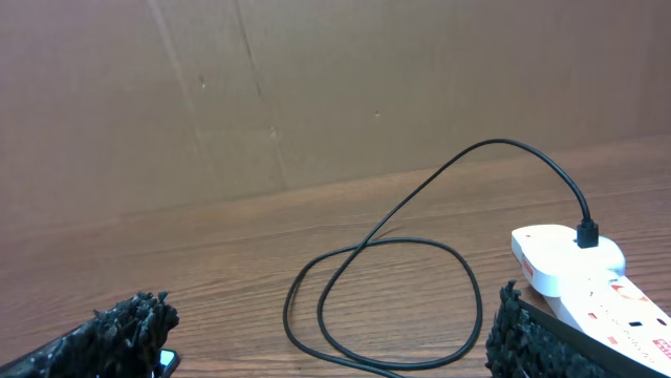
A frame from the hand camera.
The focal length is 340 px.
Prompt: Does reaching the connector mean moving the hand left or right?
Response: Right

Prompt: Would the hand remain short of the connector following a 0.4 m forward move along its axis? Return a boolean.
Response: False

